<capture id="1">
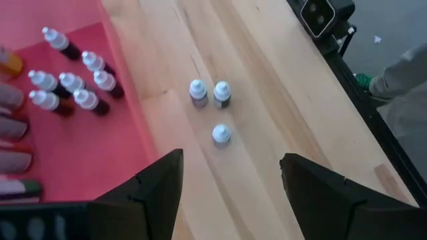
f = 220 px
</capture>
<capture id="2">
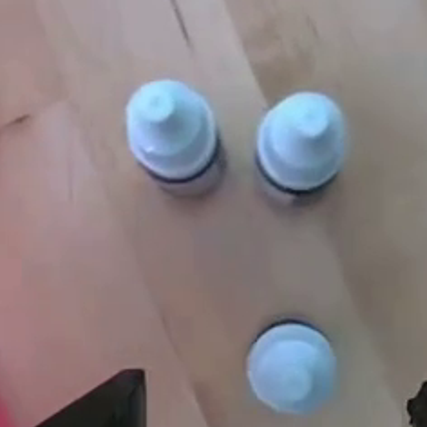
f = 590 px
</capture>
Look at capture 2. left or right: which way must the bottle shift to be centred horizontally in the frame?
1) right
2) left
2
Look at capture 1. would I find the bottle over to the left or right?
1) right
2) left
2
